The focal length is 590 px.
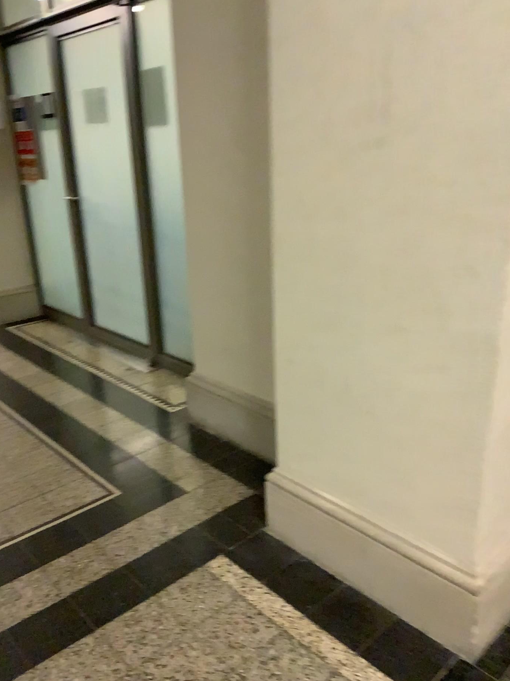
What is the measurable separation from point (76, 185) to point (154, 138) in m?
0.97

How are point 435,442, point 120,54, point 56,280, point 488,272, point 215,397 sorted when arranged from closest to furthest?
point 488,272
point 435,442
point 215,397
point 120,54
point 56,280

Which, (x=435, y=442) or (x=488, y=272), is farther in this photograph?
(x=435, y=442)

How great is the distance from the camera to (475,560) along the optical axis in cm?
162

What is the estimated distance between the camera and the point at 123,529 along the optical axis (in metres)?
2.24

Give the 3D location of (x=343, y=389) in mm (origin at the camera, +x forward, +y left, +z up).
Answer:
(1804, -271, -149)

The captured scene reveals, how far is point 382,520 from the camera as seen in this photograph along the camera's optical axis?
1.79 m

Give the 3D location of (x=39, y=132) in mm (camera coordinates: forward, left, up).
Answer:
(4221, 1531, 1477)

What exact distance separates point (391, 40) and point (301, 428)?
1.18 m

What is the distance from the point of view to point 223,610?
1841mm

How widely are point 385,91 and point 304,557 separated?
1499mm

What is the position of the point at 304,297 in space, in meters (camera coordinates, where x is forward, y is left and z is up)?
(1.82, -0.15, 0.13)

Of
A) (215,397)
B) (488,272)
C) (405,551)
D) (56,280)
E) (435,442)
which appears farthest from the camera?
(56,280)

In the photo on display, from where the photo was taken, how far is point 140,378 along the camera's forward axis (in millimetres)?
3692

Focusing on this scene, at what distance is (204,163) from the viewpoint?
260cm

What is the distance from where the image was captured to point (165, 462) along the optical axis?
2.74 meters

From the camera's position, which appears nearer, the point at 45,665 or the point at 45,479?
the point at 45,665

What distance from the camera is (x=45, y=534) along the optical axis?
2.23 metres

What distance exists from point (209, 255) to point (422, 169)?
4.73 ft

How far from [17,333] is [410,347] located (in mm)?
3754

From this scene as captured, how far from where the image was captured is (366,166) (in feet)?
5.10

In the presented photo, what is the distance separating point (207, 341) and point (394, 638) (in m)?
1.59

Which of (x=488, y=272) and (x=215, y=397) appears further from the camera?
(x=215, y=397)
